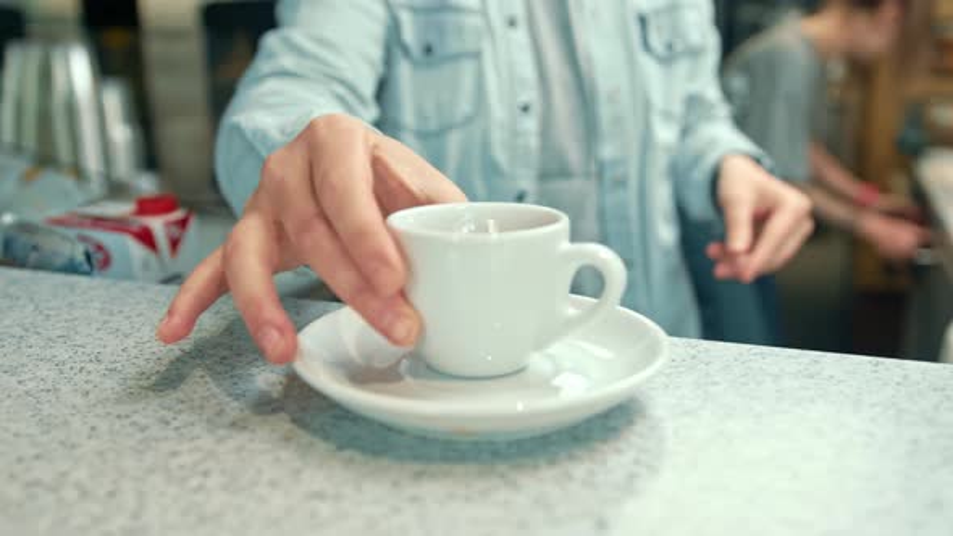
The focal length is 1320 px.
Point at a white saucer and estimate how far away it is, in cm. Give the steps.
Pixel: (491, 399)
Edges: (304, 380), (666, 357)
Size in pixels = √((666 − 304)² + (380 − 357)²) = 363 px
Real size ≈ 13.2 cm
Depth = focal length × real size ÷ size in pixels = 1320 × 13.2 ÷ 363 = 48.0 cm
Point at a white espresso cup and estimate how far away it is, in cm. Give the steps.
Pixel: (496, 283)
Edges: (409, 278), (622, 289)
Size in pixels = √((622 − 409)² + (289 − 278)²) = 213 px
Real size ≈ 7.7 cm
Depth = focal length × real size ÷ size in pixels = 1320 × 7.7 ÷ 213 = 47.7 cm
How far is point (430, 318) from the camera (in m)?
0.476
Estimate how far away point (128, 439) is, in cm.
45.5
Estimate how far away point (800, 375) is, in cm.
50.7
